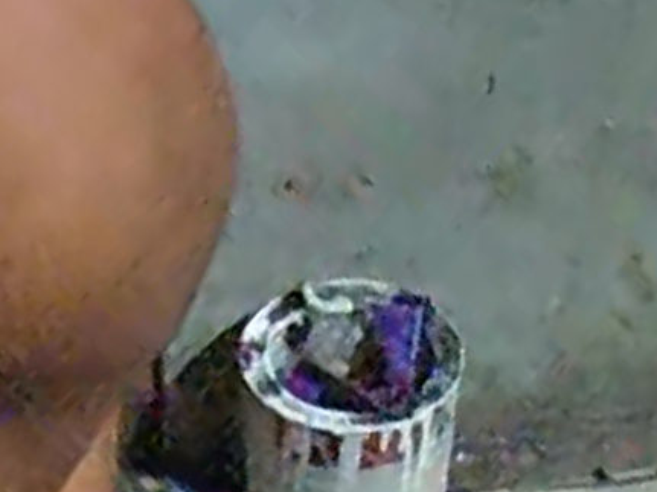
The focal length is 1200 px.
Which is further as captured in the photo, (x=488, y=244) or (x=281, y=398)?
(x=488, y=244)

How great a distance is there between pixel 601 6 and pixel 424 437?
23.5 centimetres

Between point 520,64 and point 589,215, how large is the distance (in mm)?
108

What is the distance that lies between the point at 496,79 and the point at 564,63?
3.8 centimetres

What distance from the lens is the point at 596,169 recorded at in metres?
0.651

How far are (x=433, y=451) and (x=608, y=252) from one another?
0.175 metres

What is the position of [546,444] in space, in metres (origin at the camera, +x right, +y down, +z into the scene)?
(0.135, 0.123, 0.737)

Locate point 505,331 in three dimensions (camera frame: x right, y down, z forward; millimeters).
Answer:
(104, 51, 703)

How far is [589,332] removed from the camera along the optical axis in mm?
711

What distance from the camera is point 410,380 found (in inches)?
23.67

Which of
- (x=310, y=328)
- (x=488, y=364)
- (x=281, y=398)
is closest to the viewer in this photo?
(x=281, y=398)

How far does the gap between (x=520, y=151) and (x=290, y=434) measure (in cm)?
19.6

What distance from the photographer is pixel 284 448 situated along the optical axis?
578 mm

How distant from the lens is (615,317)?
705 mm

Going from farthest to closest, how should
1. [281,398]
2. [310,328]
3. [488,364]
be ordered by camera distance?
1. [488,364]
2. [310,328]
3. [281,398]

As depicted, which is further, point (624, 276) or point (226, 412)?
point (624, 276)

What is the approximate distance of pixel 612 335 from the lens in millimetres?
710

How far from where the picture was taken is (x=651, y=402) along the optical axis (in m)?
0.729

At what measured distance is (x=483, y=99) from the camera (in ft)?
2.028

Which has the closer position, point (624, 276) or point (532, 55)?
point (532, 55)

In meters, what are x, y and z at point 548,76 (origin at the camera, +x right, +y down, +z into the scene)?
(0.114, -0.088, 0.616)

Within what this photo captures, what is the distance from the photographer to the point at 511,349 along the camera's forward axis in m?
0.710

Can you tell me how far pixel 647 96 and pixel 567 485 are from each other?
255 millimetres
